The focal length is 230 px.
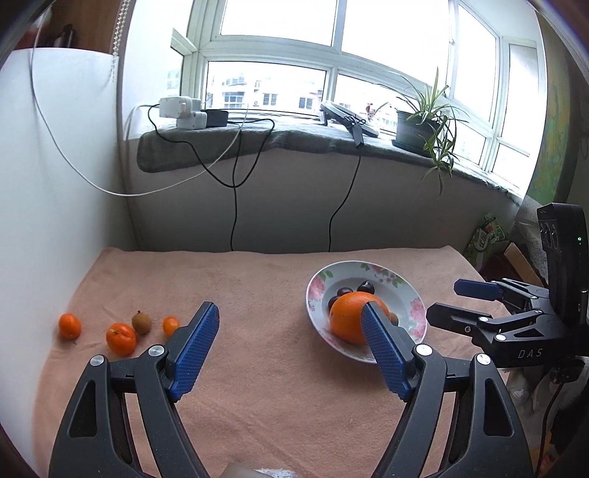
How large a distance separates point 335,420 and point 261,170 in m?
0.447

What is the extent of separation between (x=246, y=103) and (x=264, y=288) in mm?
1114

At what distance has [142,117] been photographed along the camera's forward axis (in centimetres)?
39.6

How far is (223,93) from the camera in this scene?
0.980 metres

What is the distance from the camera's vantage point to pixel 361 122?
1.808 ft

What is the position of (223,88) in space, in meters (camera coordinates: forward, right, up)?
(0.961, -0.356, 0.831)

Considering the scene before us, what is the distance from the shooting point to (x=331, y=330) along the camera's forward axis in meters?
0.259

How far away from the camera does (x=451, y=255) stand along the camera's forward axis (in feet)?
1.532

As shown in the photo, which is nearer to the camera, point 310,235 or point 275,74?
point 310,235

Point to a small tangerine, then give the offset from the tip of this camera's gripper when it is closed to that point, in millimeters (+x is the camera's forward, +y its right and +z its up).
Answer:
(120, 338), offset (63, -198, -76)

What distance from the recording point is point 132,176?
40.6 cm

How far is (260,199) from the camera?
0.485 metres

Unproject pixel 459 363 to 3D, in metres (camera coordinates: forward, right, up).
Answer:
(0.061, 0.066, -0.047)

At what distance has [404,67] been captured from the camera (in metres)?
0.956

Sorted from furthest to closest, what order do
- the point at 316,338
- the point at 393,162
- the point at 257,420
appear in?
the point at 393,162
the point at 316,338
the point at 257,420

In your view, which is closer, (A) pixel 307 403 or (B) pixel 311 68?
(A) pixel 307 403

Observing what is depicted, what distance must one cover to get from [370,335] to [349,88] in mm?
1349

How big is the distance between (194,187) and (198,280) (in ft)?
0.737
